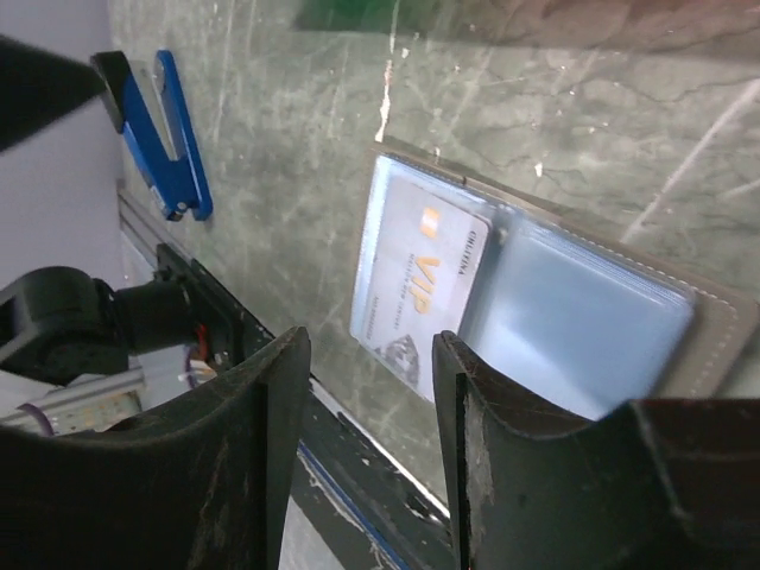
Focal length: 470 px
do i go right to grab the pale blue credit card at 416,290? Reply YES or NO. YES
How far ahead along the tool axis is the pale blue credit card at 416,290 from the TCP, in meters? 0.042
